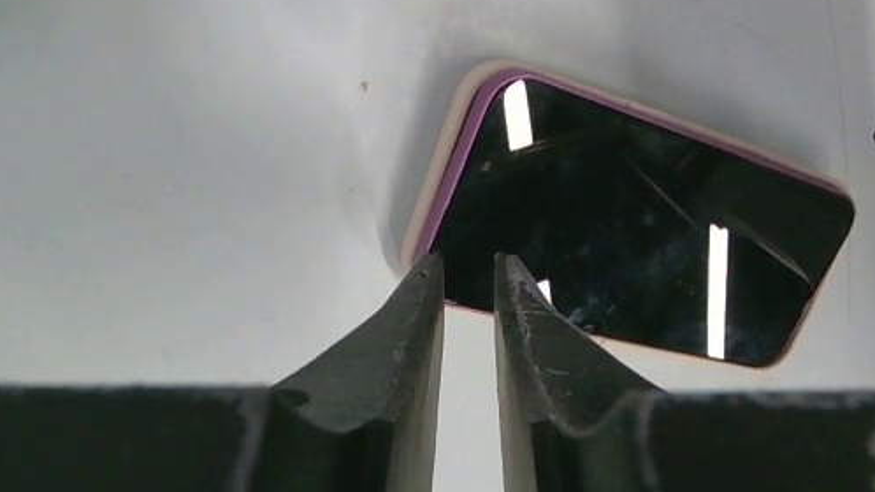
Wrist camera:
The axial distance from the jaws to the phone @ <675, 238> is 4 cm.
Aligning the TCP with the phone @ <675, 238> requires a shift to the right.
